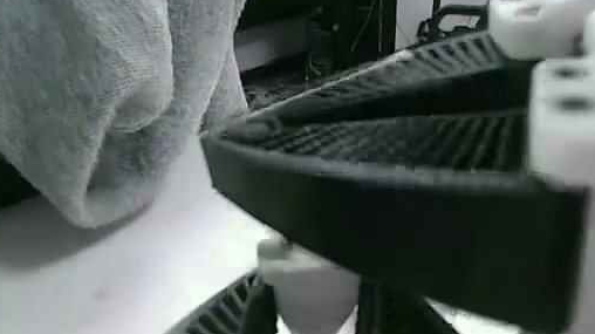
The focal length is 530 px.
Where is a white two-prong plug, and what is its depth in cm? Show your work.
Pixel: (307, 301)
Edge pixels: (284, 320), (357, 296)
Span in the image = sqrt((357 - 284)^2 + (320 - 296)^2) = 77 px
Actual span: about 1.8 cm
Depth = focal length * actual span / span in the image = 530 * 1.8 / 77 = 12.4 cm
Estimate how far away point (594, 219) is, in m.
0.06
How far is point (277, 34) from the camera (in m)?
2.32
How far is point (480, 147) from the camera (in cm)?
7.1
